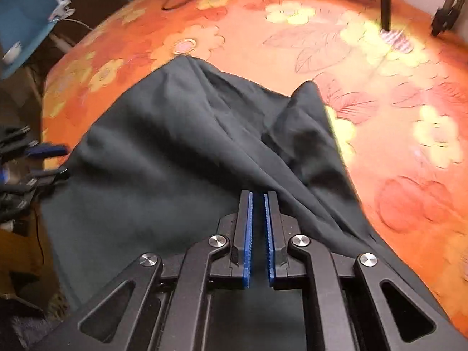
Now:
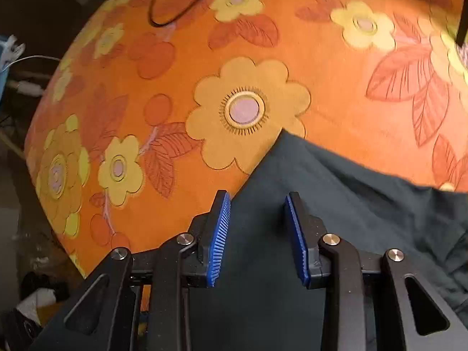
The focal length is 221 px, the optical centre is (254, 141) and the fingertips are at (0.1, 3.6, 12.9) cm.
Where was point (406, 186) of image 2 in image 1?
[260, 90]
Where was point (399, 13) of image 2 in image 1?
[326, 8]
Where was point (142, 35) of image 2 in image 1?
[153, 14]
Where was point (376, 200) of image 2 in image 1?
[228, 91]
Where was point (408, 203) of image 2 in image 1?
[260, 103]
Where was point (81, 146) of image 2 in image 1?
[89, 66]
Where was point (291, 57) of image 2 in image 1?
[224, 25]
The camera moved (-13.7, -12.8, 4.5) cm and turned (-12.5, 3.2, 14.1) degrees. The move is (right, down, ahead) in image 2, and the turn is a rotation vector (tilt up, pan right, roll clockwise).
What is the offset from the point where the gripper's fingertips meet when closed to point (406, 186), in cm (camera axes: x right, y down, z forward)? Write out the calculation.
In image 1: (260, 90)
Lens distortion: too large to triangulate
Estimated depth ≈ 14.0 cm
Right of the camera ≈ 11.9 cm
Down from the camera ≈ 3.5 cm
Offset = (right, down, depth) − fingertips = (11.9, 3.5, 14.0) − (0.1, 3.6, 12.9) = (11.8, -0.1, 1.1) cm
Between the fingers? no
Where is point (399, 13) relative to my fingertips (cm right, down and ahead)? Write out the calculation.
In image 1: (326, 8)
Lens distortion: too large to triangulate
Estimated depth ≈ 18.7 cm
Right of the camera ≈ 17.3 cm
Down from the camera ≈ -15.3 cm
Offset = (right, down, depth) − fingertips = (17.3, -15.3, 18.7) − (0.1, 3.6, 12.9) = (17.2, -18.9, 5.8) cm
Between the fingers? no
